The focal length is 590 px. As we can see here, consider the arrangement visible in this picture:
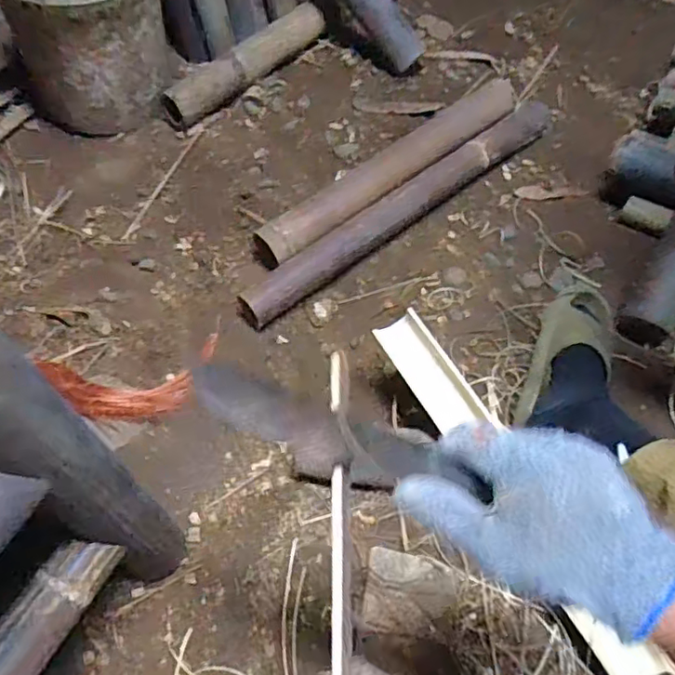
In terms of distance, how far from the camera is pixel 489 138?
41.11 inches

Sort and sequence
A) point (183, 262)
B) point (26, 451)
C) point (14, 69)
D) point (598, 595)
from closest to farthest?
point (598, 595) < point (26, 451) < point (183, 262) < point (14, 69)

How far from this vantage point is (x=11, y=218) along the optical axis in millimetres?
1051

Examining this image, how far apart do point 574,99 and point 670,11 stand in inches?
22.35

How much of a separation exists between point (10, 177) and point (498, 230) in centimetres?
89.6

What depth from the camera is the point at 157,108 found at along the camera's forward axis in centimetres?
118.4

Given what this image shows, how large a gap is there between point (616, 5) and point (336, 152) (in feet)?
3.86

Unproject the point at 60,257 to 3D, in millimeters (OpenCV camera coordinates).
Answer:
(-477, -139, 1015)

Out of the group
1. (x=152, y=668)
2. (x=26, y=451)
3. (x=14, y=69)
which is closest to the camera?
(x=26, y=451)

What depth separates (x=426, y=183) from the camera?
102.3 centimetres

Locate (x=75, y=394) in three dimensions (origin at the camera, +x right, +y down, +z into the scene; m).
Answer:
(-0.359, 0.078, 0.806)

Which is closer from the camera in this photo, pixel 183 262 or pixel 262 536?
pixel 262 536

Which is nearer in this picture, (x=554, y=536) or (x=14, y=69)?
(x=554, y=536)

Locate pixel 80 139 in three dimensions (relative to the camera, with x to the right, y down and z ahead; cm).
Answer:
(-51.3, -39.4, 117.4)

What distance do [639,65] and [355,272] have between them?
119.6 centimetres

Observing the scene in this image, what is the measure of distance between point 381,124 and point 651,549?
996 millimetres

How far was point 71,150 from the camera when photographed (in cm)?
116.0

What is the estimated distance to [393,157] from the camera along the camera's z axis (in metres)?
1.04

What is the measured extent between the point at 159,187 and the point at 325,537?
72.0 centimetres

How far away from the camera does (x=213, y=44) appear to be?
4.101 ft

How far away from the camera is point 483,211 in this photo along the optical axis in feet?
3.33

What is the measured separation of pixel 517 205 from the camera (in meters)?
1.02

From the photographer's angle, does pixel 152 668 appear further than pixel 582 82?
No
